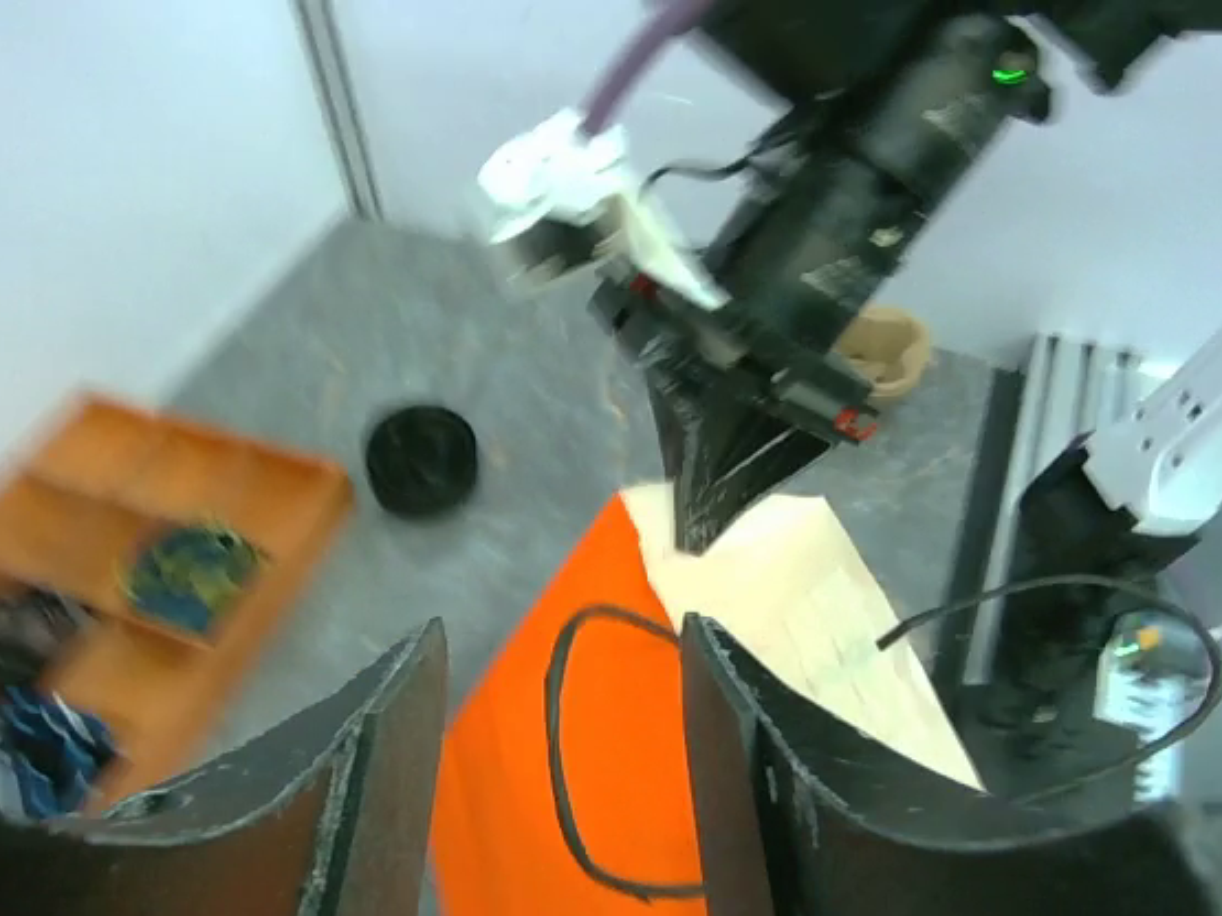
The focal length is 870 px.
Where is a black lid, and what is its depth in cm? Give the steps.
Location: (419, 452)
Opposite edges: (366, 461), (476, 461)
Apparent size = 476 − 366 = 110 px
Actual size ≈ 8.6 cm
Distance = focal length × actual size / apparent size = 870 × 8.6 / 110 = 68.0 cm
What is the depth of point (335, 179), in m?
0.95
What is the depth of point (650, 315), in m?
0.28
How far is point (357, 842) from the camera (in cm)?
8.6
